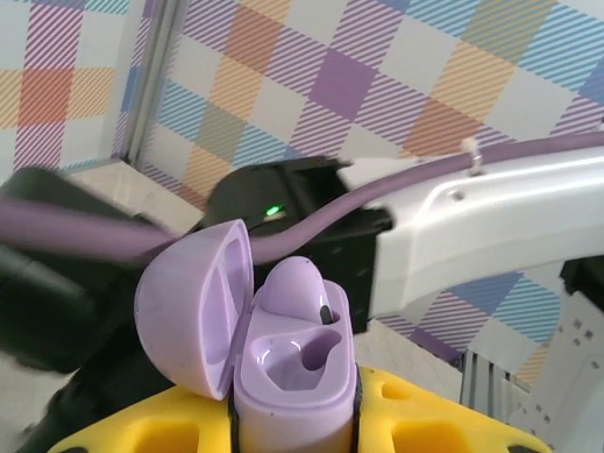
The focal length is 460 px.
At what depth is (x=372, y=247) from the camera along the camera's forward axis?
0.576 ft

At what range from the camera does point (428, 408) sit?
0.071 meters

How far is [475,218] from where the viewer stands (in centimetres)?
19.5

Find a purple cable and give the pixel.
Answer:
(78, 234)

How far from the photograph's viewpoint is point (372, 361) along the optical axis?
0.663m

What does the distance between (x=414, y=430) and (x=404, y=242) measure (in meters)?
0.118

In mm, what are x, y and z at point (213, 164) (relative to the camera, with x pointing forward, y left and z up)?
(877, 170, 119)

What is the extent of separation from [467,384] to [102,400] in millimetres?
639

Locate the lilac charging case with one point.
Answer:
(290, 393)

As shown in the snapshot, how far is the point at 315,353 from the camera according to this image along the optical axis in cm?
8.2

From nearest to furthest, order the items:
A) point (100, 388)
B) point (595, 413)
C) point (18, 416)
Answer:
1. point (100, 388)
2. point (595, 413)
3. point (18, 416)

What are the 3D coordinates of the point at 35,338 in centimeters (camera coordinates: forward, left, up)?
(16.2, 9.7, -4.1)

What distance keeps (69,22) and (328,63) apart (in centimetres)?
39.3

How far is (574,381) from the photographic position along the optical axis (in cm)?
34.2

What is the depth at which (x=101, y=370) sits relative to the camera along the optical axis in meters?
0.194

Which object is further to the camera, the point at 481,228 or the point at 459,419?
the point at 481,228

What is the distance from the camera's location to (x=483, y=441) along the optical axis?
62mm

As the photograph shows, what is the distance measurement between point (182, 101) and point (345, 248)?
0.771 m

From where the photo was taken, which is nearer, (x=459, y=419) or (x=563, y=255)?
(x=459, y=419)
